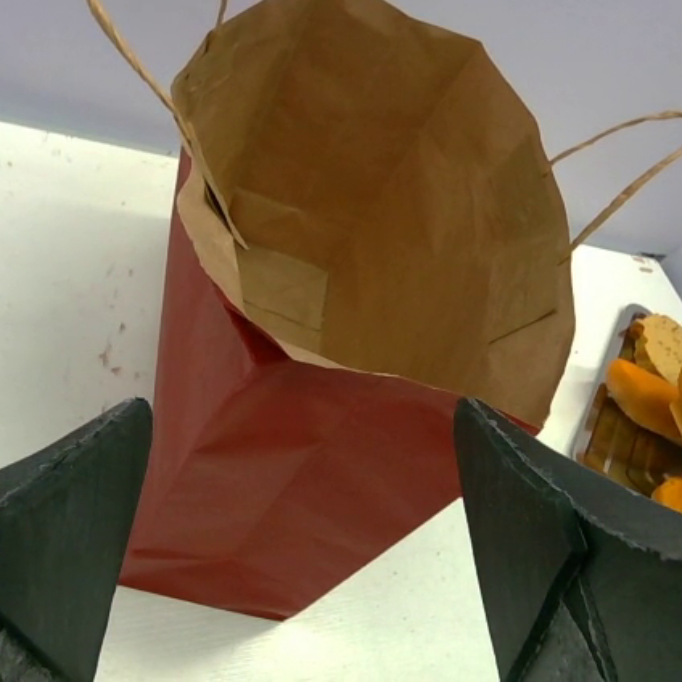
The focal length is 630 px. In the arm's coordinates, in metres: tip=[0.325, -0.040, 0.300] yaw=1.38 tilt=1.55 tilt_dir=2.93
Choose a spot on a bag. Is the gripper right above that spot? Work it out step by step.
Bag: pixel (369, 256)
Going straight down, the gripper lands at: (112, 648)
Gap right in the picture: about 0.136 m
Gap up in the picture: about 0.294 m
Picture right, in the arm's axes = (cos(yaw), sin(yaw)) = (cos(1.38), sin(1.38)) = (0.190, 0.982)
Picture up, in the arm's axes = (-sin(yaw), cos(yaw)) = (-0.982, 0.190)
Move = gap right * picture right + gap up * picture up = 0.136 * (0.190, 0.982) + 0.294 * (-0.982, 0.190) = (-0.263, 0.189) m
New position = tip + move = (0.325, -0.040) + (-0.263, 0.189) = (0.062, 0.149) m
Distance to move = sqrt((-0.263)^2 + 0.189^2) = 0.324 m
Lined up (within 0.02 m)? 0.324 >= 0.02, so no
